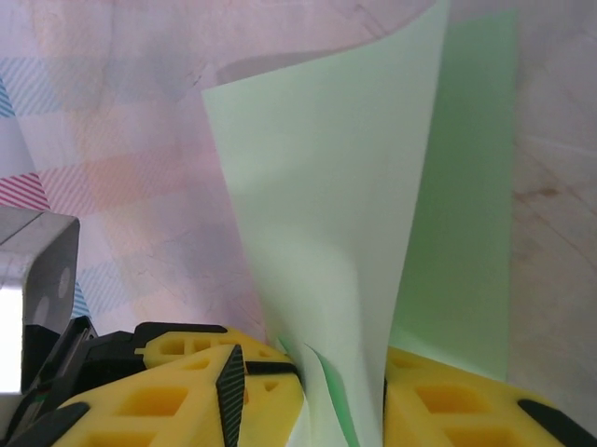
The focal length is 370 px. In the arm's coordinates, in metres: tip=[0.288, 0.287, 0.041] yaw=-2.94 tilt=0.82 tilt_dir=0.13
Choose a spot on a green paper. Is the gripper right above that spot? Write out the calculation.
Green paper: pixel (451, 318)
Where the gripper would land: (372, 311)
Gap right in the image ≈ 0.022 m
Gap up in the image ≈ 0.010 m
Image right, in the arm's axes = (cos(yaw), sin(yaw)) = (cos(-2.94), sin(-2.94)) = (-0.980, -0.200)
Image up, in the arm's axes = (-sin(yaw), cos(yaw)) = (0.200, -0.980)
Move = gap right × image right + gap up × image up = 0.022 × (-0.980, -0.200) + 0.010 × (0.200, -0.980) = (-0.020, -0.014) m
Goal = tip + move = (0.288, 0.287) + (-0.020, -0.014) = (0.268, 0.273) m
Length of the move = √((-0.020)² + (-0.014)²) = 0.024 m
Lined up (within 0.02 m)? 0.024 ≥ 0.02, so no
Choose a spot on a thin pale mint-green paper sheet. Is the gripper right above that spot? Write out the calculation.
Thin pale mint-green paper sheet: pixel (322, 139)
Where the gripper would land: (372, 311)
Gap right in the image ≈ -0.022 m
Gap up in the image ≈ 0.049 m
Image right, in the arm's axes = (cos(yaw), sin(yaw)) = (cos(-2.94), sin(-2.94)) = (-0.980, -0.200)
Image up, in the arm's axes = (-sin(yaw), cos(yaw)) = (0.200, -0.980)
Move = gap right × image right + gap up × image up = -0.022 × (-0.980, -0.200) + 0.049 × (0.200, -0.980) = (0.031, -0.044) m
Goal = tip + move = (0.288, 0.287) + (0.031, -0.044) = (0.319, 0.243) m
Length of the move = √(0.031² + (-0.044)²) = 0.054 m
Lined up (within 0.02 m)? 0.054 ≥ 0.02, so no
